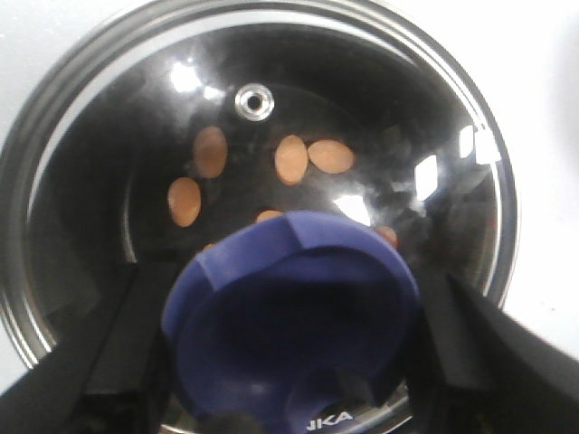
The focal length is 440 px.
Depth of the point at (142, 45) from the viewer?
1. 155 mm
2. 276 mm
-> 1
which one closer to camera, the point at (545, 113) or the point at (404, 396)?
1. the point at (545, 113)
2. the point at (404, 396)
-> 2
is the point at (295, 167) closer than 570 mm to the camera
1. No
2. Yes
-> 2
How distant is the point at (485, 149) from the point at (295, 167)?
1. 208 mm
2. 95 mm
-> 2
